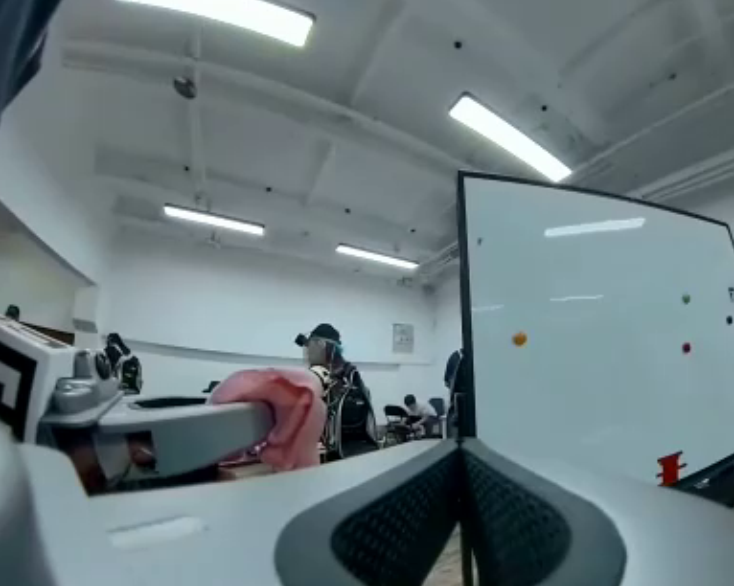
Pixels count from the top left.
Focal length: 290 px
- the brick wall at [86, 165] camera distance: not in the image
